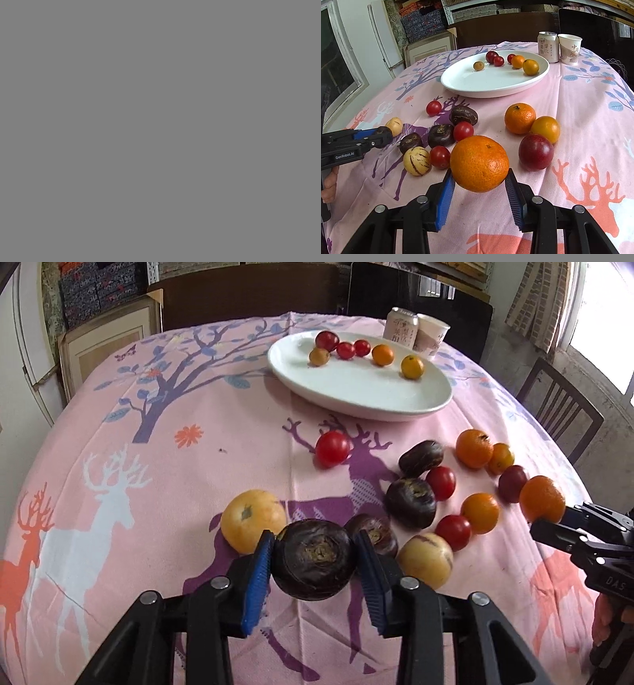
How far is the drink can @ (547, 47) to the dark fruit @ (382, 130), in cm?
Answer:
43.6 cm
Of the dark fruit @ (382, 130) and the drink can @ (547, 47), which sits deeper in the scene?
Answer:
the drink can
How far apart, point to point, are the paper cup @ (571, 49) and the spot at (375, 144), in cm?
Answer:
48.1 cm
Estimate the camera's range to the paper cup @ (571, 49). Report lengths in cm.
Answer:
29.6 cm
Which one is closer up, the spot at (529, 96) or the spot at (470, 48)?
Answer:
the spot at (529, 96)
How far is the spot at (397, 119) from me, looking through this camera, in cm?
Answer:
26.2 cm
checking depth order, the spot at (375, 144) or the spot at (387, 123) nearer the camera?
Answer:
the spot at (375, 144)
